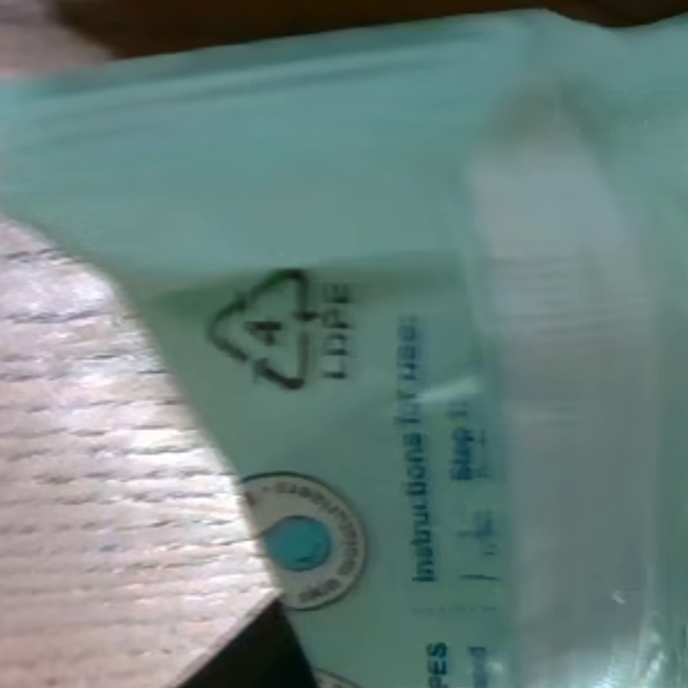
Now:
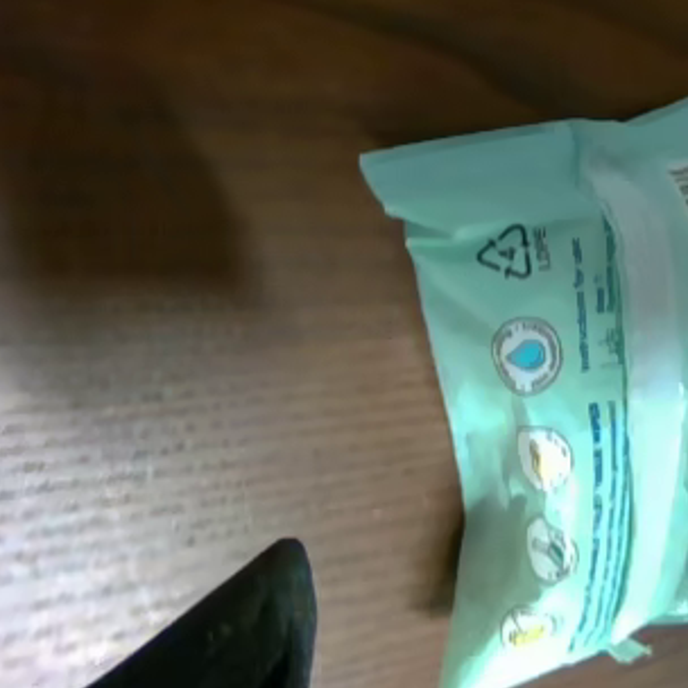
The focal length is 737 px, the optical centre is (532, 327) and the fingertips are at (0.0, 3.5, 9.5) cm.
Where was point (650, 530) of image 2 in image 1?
out of view
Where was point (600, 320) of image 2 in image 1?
[463, 493]
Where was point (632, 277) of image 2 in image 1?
[528, 427]
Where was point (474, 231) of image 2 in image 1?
[201, 272]
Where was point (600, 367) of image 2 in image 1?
[460, 581]
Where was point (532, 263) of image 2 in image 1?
[314, 361]
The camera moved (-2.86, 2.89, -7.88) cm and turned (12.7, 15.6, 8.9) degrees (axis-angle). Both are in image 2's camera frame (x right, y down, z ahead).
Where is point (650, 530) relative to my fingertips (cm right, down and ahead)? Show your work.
In image 1: out of view, so can't triangulate
Depth ≈ 14.7 cm
Right of the camera = (x - centre x) · depth / focal length = (650 - 532) · 14.7 / 737 = 2.4 cm
Down from the camera = (y - centre y) · depth / focal length = (530 - 327) · 14.7 / 737 = 4.0 cm
Offset = (right, down, depth) - fingertips = (2.4, 4.0, 14.7) - (0.0, 3.5, 9.5) = (2.4, 0.5, 5.2) cm
Between the fingers? no
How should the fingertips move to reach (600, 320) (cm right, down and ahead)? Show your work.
In image 1: (463, 493)
Lens distortion: small
Corrected for the turn = (463, 493) rotated by (-12.7, -15.6, -8.9) degrees = (280, 722)
Shift in y = 722 - 320 = 402 px
Pixels from centre = 722 - 327 = 395 px
Depth = (focal length · move down - pixels from centre · move ahead) / shift = (737 · 2.89 - 395 · (-7.88)) / 402 = (2129.93 - (-3112.6)) / 402 = 5242.53 / 402 = 13.0 cm
Right of the camera = (x - centre x) · depth / focal length = (600 - 532) · 13.0 / 737 = 1.2 cm
Down from the camera = (y - centre y) · depth / focal length = (320 - 327) · 13.0 / 737 = -0.1 cm
Offset = (right, down, depth) - fingertips = (1.2, -0.1, 13.0) - (0.0, 3.5, 9.5) = (1.2, -3.6, 3.5) cm
Between the fingers? no
